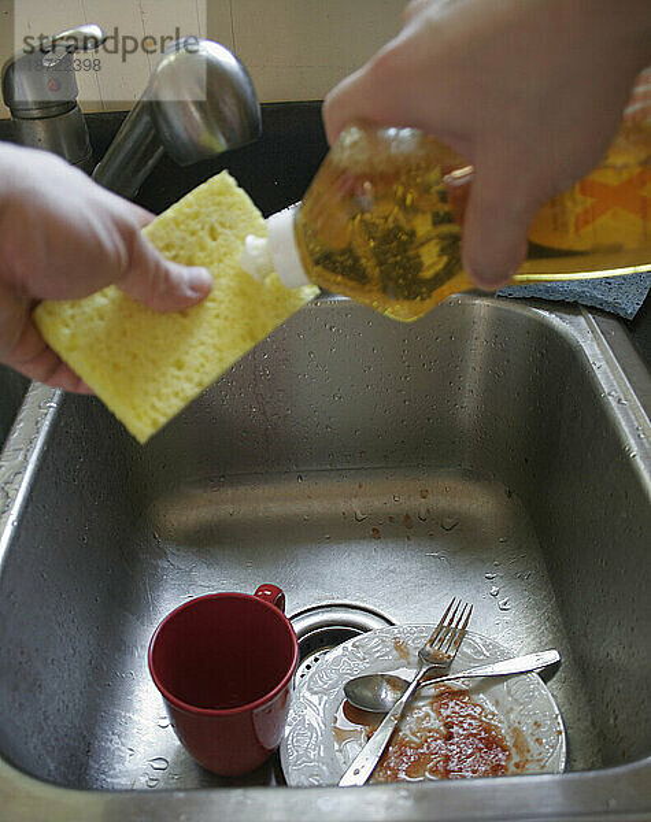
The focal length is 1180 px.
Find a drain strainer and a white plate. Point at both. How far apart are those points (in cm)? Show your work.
Drain strainer: at (330, 630), depth ≈ 85.1 cm
White plate: at (400, 655), depth ≈ 81.2 cm
Offset across the image ≈ 4.9 cm
Depth offset = 85.1 - 81.2 = 3.9 cm
Distance = sqrt(offset across the image^2 + depth offset^2) = sqrt(4.9^2 + 3.9^2) = 6.3 cm
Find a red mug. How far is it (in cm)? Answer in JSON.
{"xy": [226, 676], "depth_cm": 77.3}
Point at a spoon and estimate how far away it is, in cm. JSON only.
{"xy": [396, 687], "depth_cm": 78.7}
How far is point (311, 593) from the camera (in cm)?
87.9
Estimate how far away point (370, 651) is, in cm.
81.5
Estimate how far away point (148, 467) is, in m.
0.938
